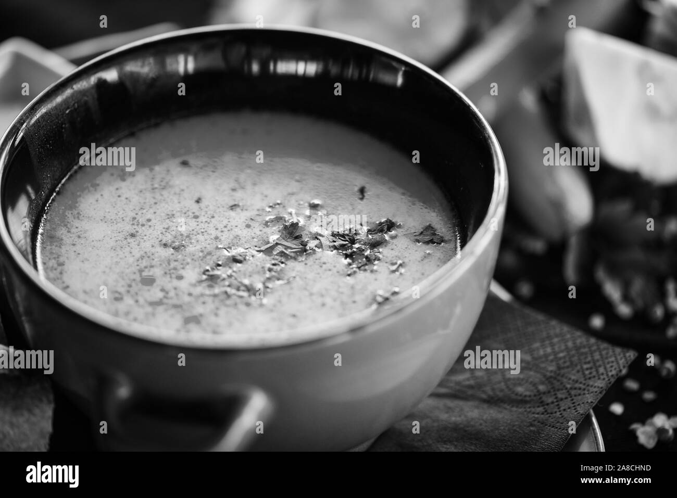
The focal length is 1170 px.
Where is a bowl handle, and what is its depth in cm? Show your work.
Pixel: (180, 419)
Opposite edges: (97, 418), (268, 419)
Apparent span = √((268 - 97)² + (419 - 418)²) = 171 px
Real span ≈ 3.6 cm
Depth = focal length · real span / apparent span = 1170 · 3.6 / 171 = 24.6 cm
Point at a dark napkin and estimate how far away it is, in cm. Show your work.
Pixel: (513, 396)
Opposite edges: (371, 450), (633, 351)
Apparent span = √((633 - 371)² + (450 - 351)²) = 280 px
Real span ≈ 7.6 cm
Depth = focal length · real span / apparent span = 1170 · 7.6 / 280 = 31.8 cm
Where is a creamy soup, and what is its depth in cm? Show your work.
Pixel: (246, 224)
Opposite edges: (39, 234), (455, 217)
Apparent span = √((455 - 39)² + (234 - 217)²) = 416 px
Real span ≈ 10.8 cm
Depth = focal length · real span / apparent span = 1170 · 10.8 / 416 = 30.4 cm
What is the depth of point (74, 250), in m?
0.295
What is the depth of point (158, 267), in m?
0.288
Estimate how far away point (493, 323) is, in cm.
34.2
